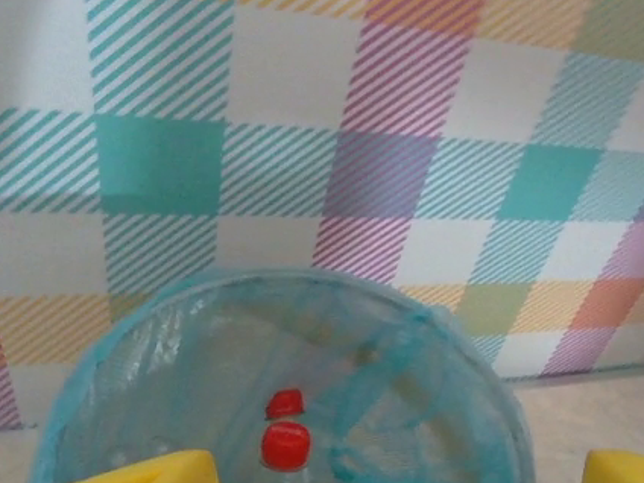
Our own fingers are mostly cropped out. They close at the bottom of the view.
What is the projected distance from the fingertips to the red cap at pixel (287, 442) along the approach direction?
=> 21.1 cm
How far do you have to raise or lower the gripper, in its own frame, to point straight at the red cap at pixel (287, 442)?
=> down: 19.2 cm
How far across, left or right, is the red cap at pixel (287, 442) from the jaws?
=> left: 6.6 cm
